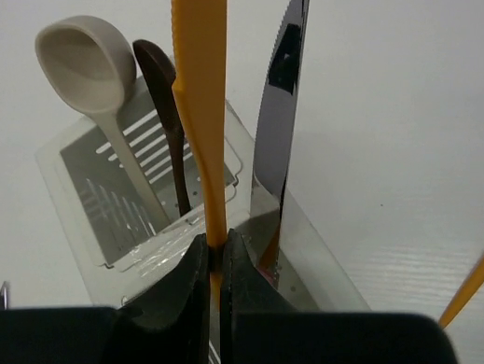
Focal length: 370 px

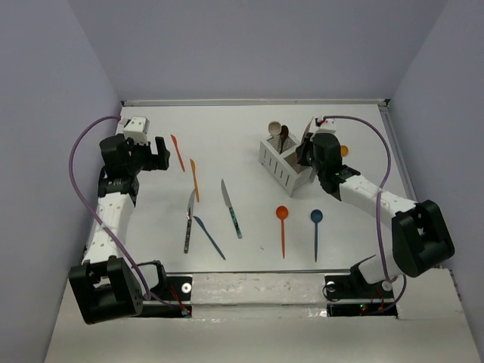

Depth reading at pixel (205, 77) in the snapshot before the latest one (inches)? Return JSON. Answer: {"value_in": 3.8}
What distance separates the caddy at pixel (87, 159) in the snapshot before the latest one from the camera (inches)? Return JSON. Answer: {"value_in": 8.4}
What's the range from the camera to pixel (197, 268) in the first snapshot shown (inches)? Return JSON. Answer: {"value_in": 4.1}
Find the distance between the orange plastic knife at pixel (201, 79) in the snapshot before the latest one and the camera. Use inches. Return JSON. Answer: {"value_in": 3.8}
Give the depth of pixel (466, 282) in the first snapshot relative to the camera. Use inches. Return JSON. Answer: {"value_in": 9.6}
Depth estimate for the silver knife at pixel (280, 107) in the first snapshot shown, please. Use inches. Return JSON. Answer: {"value_in": 5.0}
